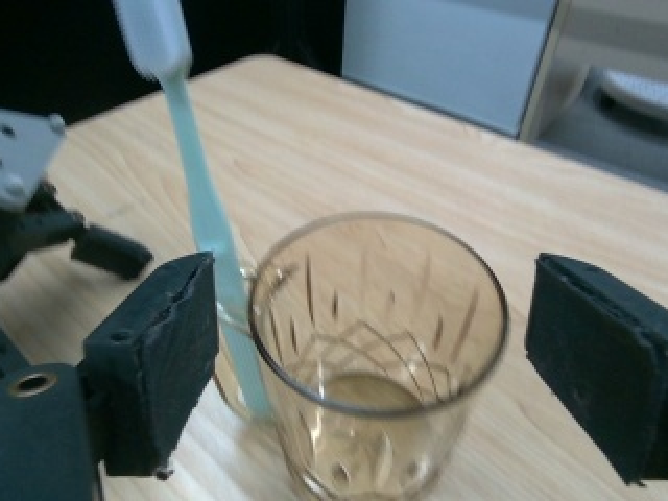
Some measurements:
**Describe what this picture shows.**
A robot gripper with dark jaws is open around an amber-tinted, see-through cup, with a pale toothbrush standing beside it and another dark gripper partly visible at the left.

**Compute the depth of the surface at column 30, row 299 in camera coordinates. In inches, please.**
10.3 inches.

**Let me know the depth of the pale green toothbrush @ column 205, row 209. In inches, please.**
5.6 inches.

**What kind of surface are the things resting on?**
They are on a light tabletop with a wood-grain look.

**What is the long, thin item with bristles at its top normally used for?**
It is normally used for brushing teeth.

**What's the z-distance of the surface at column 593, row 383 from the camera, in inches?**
3.1 inches.

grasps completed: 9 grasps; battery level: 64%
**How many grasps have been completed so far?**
9 grasps have been completed.

